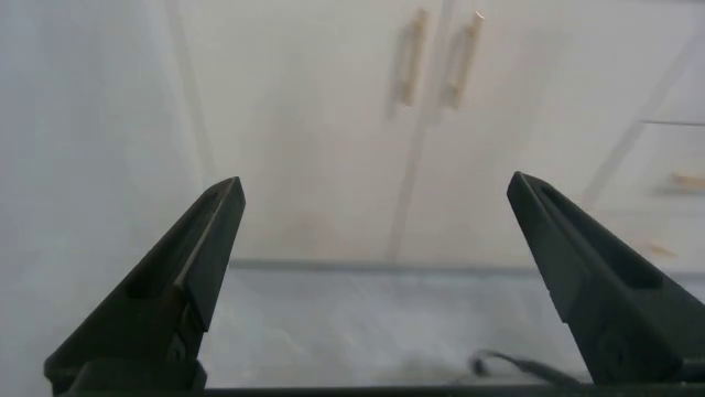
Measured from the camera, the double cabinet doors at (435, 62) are 0.589 meters away.
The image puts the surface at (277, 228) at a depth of 0.827 meters.
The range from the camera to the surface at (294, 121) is 0.650 meters.
